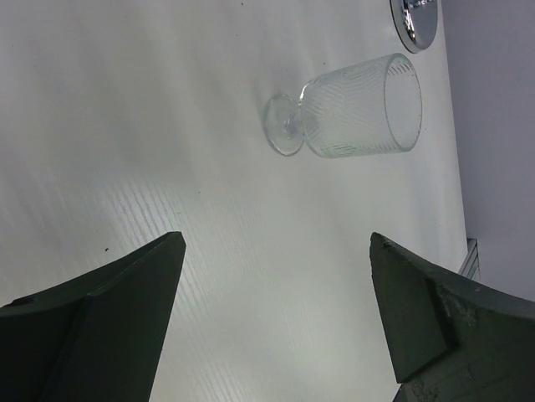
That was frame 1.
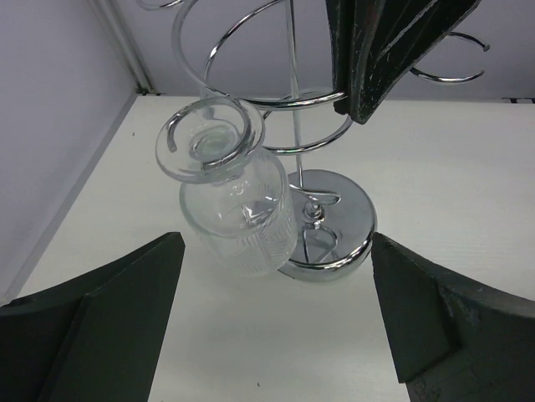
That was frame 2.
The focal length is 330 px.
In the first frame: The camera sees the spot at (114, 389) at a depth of 90mm.
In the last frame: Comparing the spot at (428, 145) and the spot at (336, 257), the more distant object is the spot at (428, 145).
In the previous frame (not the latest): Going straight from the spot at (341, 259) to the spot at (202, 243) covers 192mm.
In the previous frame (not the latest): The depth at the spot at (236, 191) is 262mm.
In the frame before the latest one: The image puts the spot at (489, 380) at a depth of 66mm.
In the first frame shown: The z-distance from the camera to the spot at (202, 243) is 239mm.
